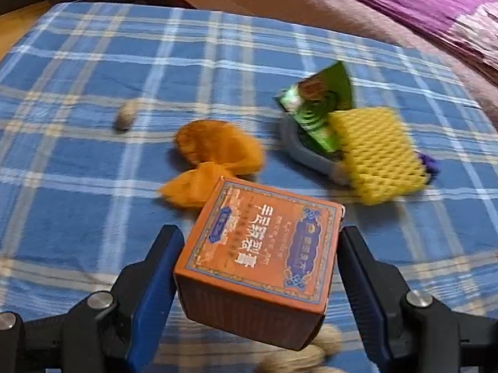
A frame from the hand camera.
larger camera distance the orange carton or the green wrapper: the green wrapper
the orange carton real width: 0.05 meters
the counter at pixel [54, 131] z distance from camera: 0.23 meters
